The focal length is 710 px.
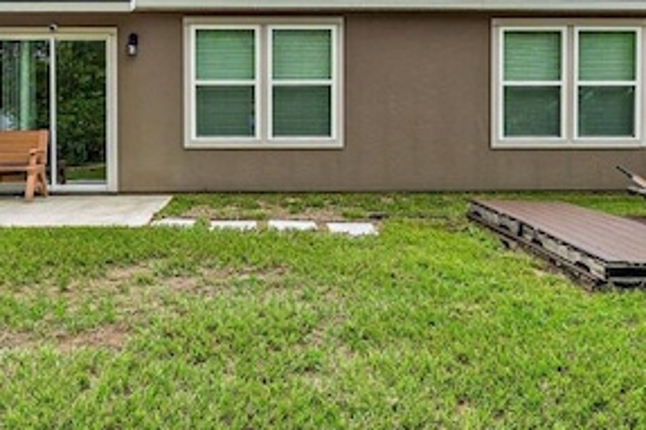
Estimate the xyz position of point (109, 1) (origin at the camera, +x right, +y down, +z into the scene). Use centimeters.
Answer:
(-283, -282, 887)

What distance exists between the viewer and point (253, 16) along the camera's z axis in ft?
31.2

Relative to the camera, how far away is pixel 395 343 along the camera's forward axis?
4.04 metres

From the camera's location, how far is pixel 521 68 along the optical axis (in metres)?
10.0

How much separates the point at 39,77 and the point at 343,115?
14.2ft

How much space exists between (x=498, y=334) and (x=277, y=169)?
19.9 ft

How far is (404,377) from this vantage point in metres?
3.61

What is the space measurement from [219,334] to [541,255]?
328 centimetres

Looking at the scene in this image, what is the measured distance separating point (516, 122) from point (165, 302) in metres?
6.95

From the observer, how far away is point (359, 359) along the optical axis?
3.80 meters

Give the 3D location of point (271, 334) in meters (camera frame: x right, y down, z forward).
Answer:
(-0.30, 0.66, 4.07)

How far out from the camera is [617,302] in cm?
490

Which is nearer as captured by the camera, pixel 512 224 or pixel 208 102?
pixel 512 224

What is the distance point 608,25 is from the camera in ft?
32.9

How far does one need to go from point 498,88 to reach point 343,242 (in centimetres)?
471

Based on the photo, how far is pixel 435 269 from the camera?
5.57 meters

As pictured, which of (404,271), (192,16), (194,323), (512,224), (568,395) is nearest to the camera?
(568,395)

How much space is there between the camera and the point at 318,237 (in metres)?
6.58

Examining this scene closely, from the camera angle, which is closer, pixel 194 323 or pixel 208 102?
pixel 194 323

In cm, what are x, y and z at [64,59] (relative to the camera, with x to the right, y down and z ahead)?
(-366, -219, 950)

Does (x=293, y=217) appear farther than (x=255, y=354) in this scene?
Yes

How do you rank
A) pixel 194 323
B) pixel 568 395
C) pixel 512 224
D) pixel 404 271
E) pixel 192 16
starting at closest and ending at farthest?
1. pixel 568 395
2. pixel 194 323
3. pixel 404 271
4. pixel 512 224
5. pixel 192 16

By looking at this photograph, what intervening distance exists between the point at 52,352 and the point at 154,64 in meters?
6.49
